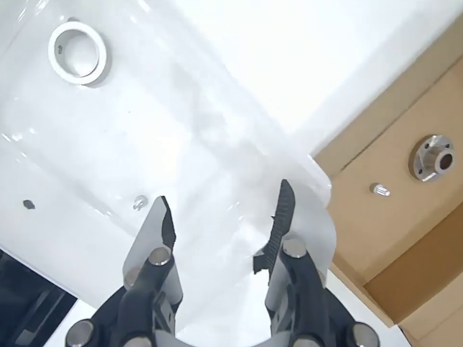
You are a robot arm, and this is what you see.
required jaw opening for the metal flange:
54 millimeters
depth reading for the small metal pin:
281 millimeters
